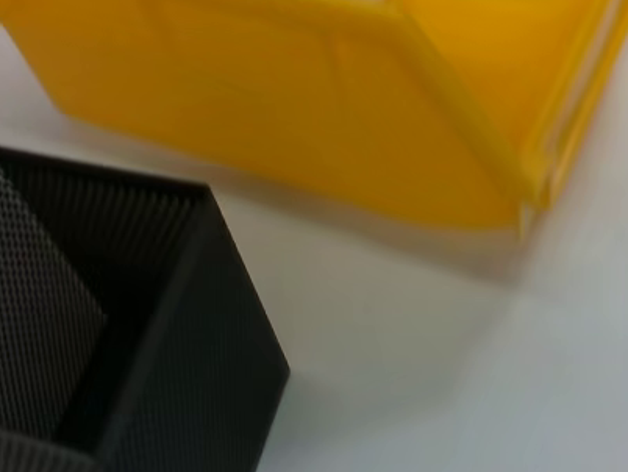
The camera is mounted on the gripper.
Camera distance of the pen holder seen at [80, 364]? ~32.3 cm
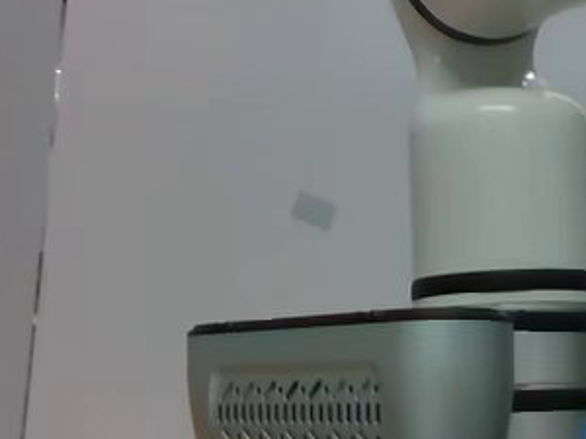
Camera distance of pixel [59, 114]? ~90.9 cm
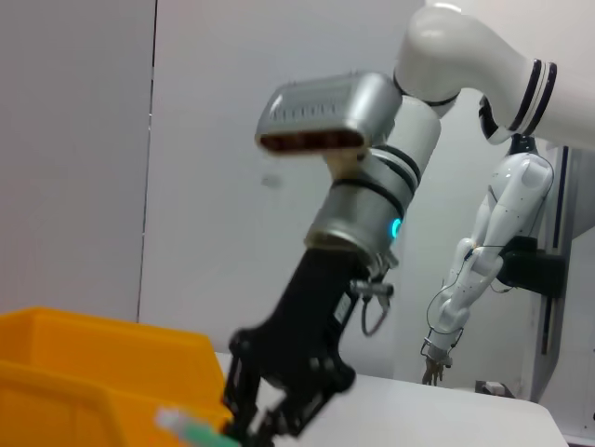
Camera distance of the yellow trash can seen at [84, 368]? ~52.6 cm
